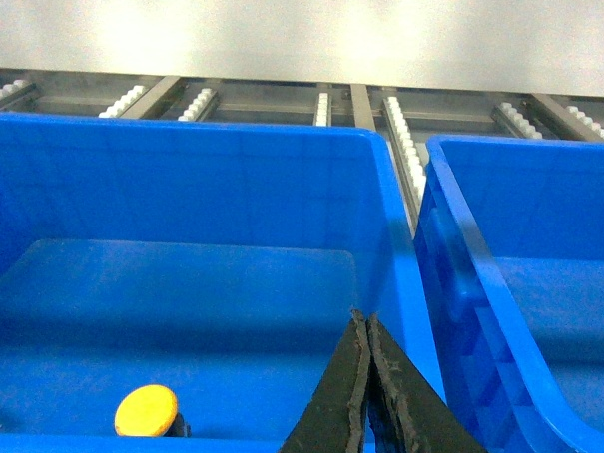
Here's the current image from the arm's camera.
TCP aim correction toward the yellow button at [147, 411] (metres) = left by 0.13; down by 0.15
